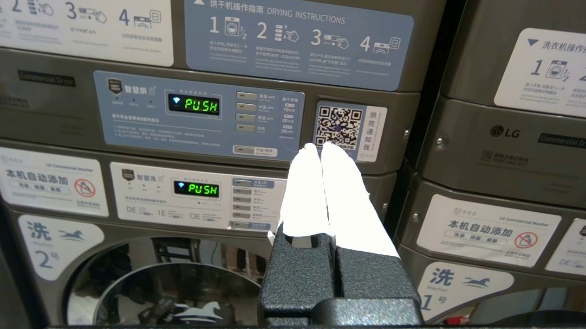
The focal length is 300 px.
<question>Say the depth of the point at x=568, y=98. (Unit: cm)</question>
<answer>I'd estimate 38.5 cm.</answer>
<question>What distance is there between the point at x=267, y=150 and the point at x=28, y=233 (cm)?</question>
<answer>~45.7 cm</answer>
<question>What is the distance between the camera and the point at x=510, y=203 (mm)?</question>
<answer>Approximately 458 mm.</answer>
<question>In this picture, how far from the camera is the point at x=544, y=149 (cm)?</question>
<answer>I'd say 41.6 cm.</answer>
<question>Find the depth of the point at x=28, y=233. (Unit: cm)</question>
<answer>The depth is 53.2 cm.</answer>
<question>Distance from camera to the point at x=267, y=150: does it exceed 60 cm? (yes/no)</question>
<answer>no</answer>
